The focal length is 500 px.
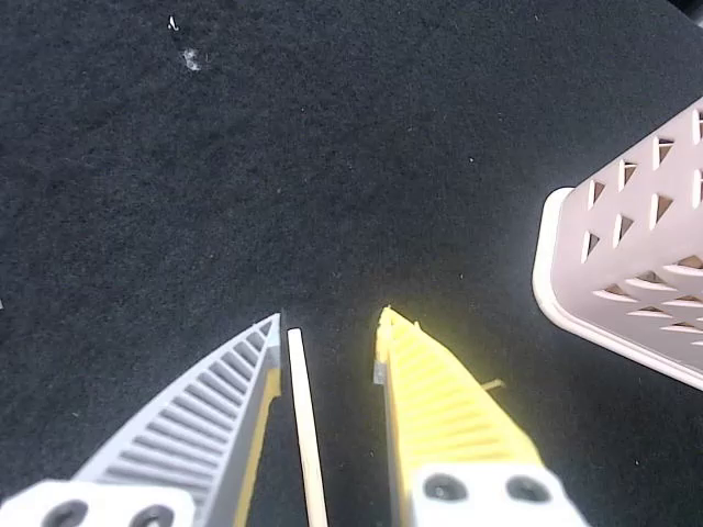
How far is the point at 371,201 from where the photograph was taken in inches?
8.49

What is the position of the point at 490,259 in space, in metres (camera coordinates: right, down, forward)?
(0.067, 0.002, 0.220)

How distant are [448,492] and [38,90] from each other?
20.5cm

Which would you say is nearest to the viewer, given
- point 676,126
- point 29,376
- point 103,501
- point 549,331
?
point 103,501

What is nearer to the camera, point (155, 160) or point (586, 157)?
point (155, 160)

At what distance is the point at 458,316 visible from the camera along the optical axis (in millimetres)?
205

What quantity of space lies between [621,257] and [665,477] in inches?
3.79

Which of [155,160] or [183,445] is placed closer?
[183,445]

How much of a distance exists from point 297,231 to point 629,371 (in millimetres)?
155

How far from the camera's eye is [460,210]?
0.226m

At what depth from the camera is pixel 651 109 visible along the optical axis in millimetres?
290

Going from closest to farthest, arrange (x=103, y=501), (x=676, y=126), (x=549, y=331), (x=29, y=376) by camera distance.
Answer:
1. (x=103, y=501)
2. (x=29, y=376)
3. (x=676, y=126)
4. (x=549, y=331)

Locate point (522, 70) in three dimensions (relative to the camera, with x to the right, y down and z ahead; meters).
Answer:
(0.101, -0.101, 0.274)

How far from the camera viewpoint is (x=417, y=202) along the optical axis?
22.2 cm

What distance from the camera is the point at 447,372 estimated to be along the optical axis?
0.111 meters

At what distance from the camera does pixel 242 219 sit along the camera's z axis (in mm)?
197

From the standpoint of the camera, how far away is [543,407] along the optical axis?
19.9cm

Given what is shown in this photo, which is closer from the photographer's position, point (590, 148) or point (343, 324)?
point (343, 324)

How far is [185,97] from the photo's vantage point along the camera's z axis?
212 millimetres

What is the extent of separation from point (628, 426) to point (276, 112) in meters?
0.199

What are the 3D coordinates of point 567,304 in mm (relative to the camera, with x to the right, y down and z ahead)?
(95, 21, 208)

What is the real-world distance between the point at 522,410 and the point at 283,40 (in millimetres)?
195

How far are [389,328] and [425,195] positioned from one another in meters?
0.105
